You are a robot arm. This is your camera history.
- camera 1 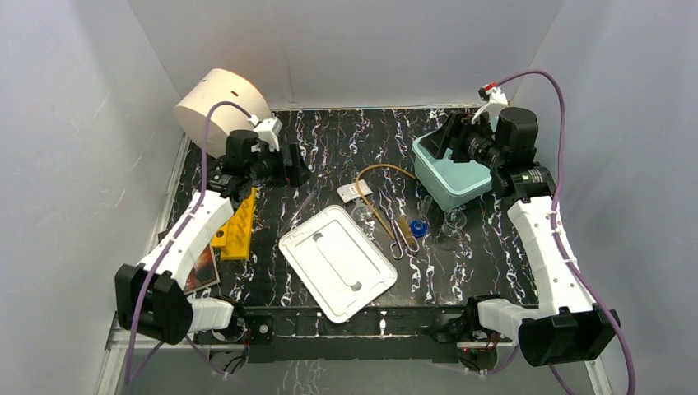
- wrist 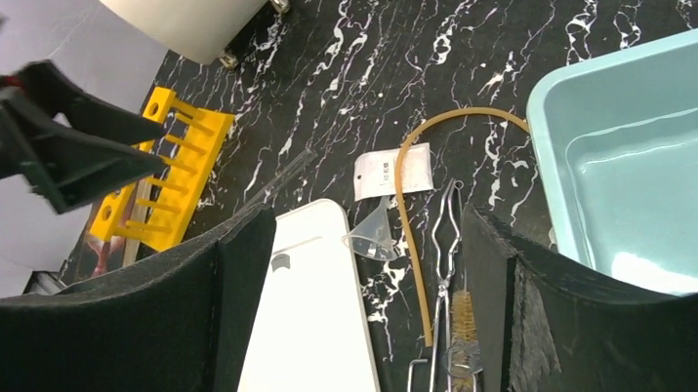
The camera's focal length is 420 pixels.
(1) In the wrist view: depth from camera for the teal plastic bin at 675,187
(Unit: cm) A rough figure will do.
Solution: 37
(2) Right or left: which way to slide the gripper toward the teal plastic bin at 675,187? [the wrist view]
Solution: right
